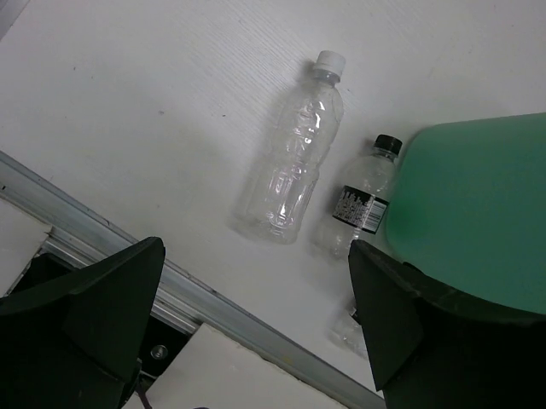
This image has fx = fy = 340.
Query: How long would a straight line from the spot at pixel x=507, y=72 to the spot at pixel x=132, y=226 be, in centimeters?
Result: ~51.1 cm
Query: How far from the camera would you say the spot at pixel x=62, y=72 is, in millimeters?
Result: 336 mm.
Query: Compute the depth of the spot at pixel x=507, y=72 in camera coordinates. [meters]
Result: Somewhere near 0.433 m.
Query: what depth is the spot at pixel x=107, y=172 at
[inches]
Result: The spot at pixel x=107, y=172 sits about 14.4 in away.
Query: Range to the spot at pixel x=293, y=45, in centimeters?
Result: It's roughly 37.3 cm from the lens.
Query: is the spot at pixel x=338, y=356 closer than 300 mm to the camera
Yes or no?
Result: no
